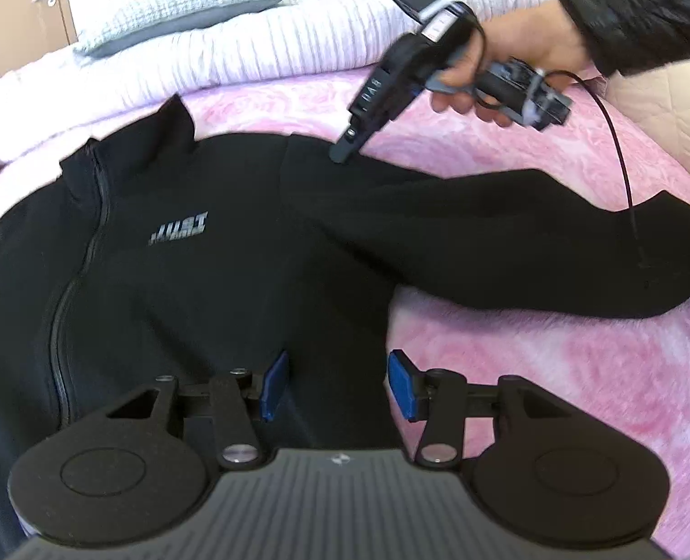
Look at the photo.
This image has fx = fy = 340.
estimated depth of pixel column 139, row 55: 35.0 centimeters
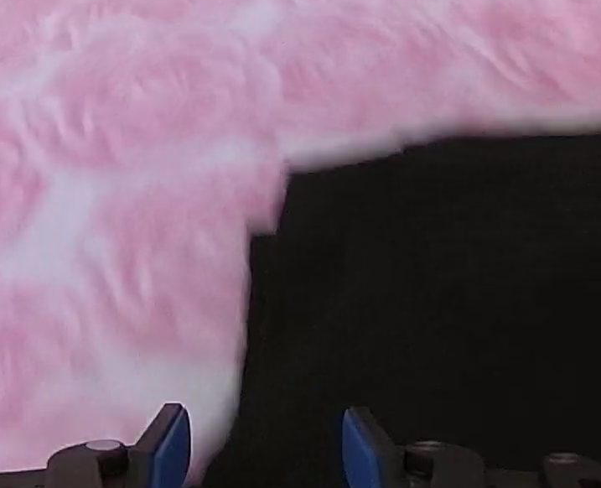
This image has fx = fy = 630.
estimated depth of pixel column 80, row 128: 29.5 centimeters
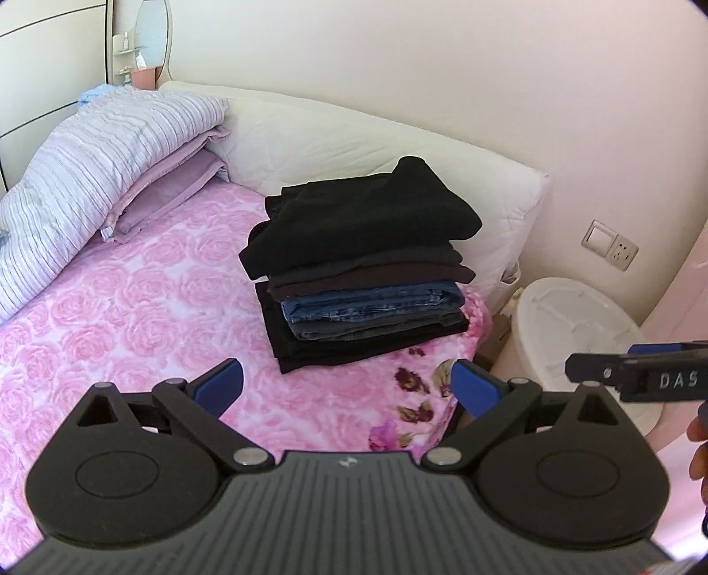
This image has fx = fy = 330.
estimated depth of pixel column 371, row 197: 56.7 centimeters
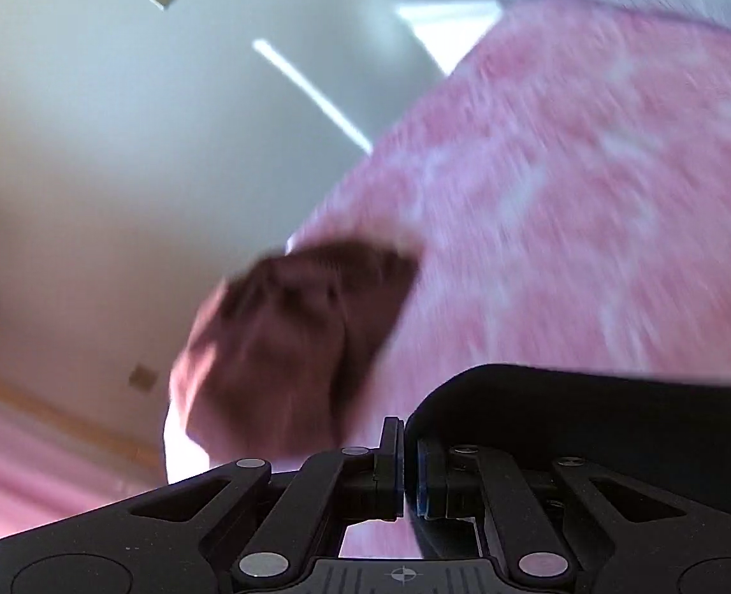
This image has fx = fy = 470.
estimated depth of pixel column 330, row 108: 152.0 centimeters
